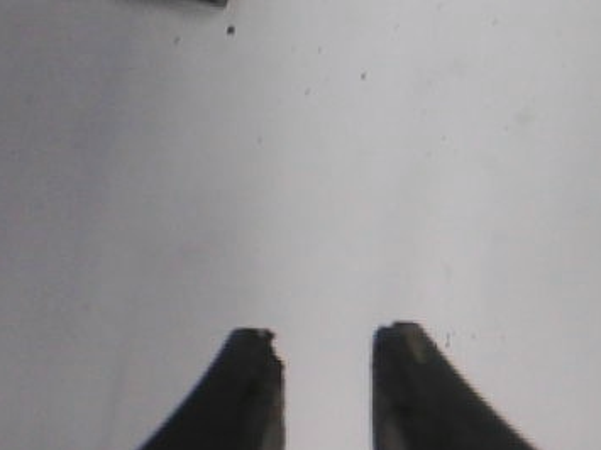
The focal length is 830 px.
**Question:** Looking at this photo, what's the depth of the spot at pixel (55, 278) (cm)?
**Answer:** The spot at pixel (55, 278) sits about 28.0 centimetres away.

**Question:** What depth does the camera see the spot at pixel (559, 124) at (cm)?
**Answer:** The spot at pixel (559, 124) sits about 28.0 centimetres away.

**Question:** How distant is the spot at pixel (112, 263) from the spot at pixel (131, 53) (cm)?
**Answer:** ~7.2 centimetres

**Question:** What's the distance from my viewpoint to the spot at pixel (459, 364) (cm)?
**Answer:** Estimated at 27.4 centimetres.

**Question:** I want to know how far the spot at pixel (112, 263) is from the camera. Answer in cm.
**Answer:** Depth: 28.0 centimetres.

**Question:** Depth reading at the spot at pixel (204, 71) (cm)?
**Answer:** Maybe 28.4 centimetres.

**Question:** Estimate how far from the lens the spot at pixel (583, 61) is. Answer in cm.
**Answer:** That's 28.1 centimetres.

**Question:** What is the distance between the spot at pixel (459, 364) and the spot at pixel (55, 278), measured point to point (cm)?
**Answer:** Straight line: 13.7 centimetres.

